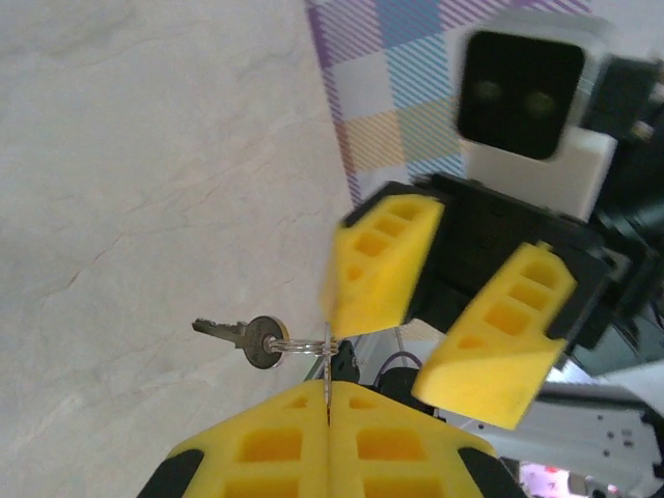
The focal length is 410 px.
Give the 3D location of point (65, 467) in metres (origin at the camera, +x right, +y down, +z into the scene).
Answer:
(-0.154, 0.129, 0.239)

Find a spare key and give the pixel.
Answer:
(238,333)

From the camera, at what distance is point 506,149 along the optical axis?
0.488 feet

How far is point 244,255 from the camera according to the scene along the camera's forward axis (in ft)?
1.319

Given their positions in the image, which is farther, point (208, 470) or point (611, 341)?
point (611, 341)

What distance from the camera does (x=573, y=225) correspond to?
147 mm

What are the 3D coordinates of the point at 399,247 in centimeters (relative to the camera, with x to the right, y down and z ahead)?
(2.5, -0.1, 13.9)

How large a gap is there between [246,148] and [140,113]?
0.416 ft

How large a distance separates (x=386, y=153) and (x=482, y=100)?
1.796 feet

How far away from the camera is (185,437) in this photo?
319 mm

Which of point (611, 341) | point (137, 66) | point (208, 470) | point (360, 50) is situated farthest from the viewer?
point (360, 50)

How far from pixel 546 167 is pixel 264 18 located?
0.418 m

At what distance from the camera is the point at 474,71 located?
0.456 feet

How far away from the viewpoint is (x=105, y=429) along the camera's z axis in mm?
262

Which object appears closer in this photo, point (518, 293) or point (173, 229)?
point (518, 293)

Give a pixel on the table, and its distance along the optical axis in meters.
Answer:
(125, 156), 0.290 meters

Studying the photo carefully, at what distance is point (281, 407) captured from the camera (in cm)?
7.7

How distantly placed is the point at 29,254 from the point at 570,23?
0.276 metres

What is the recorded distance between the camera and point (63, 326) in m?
0.243
